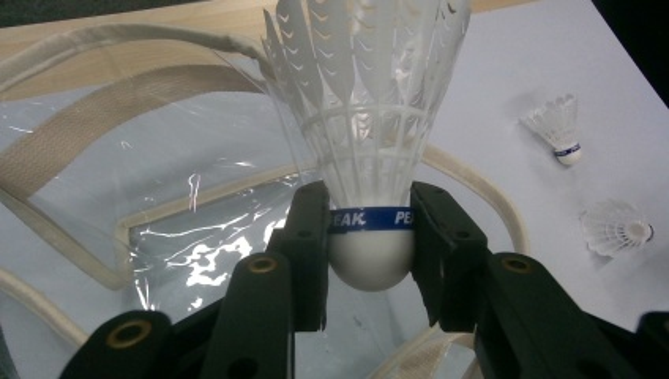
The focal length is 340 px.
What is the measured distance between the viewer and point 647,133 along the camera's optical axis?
1.547ft

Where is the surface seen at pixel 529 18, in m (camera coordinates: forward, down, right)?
(0.495, -0.250, 0.283)

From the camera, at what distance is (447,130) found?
1.305 feet

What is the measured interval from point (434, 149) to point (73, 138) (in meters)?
0.219

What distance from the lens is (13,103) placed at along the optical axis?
11.96 inches

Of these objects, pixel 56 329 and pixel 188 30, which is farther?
pixel 56 329

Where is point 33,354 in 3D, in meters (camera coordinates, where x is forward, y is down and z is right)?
(0.258, 0.125, -0.228)

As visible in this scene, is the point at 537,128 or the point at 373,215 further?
the point at 537,128

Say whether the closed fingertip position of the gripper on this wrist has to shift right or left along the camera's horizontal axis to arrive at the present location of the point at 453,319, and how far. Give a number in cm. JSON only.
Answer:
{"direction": "right", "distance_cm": 1.8}

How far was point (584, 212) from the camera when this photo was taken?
0.407m

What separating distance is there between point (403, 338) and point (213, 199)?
21.6 centimetres

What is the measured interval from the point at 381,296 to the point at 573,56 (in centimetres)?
45.2

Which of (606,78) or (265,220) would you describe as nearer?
(265,220)

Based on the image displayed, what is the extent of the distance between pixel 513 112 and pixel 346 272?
422mm

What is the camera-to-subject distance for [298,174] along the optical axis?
1.091ft

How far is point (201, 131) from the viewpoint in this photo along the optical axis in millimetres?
332

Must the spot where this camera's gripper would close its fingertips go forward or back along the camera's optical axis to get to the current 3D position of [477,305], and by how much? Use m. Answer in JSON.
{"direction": "back", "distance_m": 0.038}

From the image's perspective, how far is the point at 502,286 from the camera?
6.5 centimetres

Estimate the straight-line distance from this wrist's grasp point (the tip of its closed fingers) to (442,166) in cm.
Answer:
10.4

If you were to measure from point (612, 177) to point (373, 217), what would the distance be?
0.490m

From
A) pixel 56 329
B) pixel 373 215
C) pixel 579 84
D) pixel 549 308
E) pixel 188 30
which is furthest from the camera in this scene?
pixel 579 84

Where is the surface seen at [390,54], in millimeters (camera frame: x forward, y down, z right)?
(78, -31, 13)

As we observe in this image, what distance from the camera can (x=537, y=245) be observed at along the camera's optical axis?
37.8 cm

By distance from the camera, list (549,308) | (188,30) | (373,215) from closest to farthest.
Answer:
(549,308) → (373,215) → (188,30)

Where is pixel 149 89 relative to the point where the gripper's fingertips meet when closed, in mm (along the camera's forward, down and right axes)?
(105, -72, -129)

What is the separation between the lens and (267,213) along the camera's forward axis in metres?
0.321

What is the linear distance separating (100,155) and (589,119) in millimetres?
577
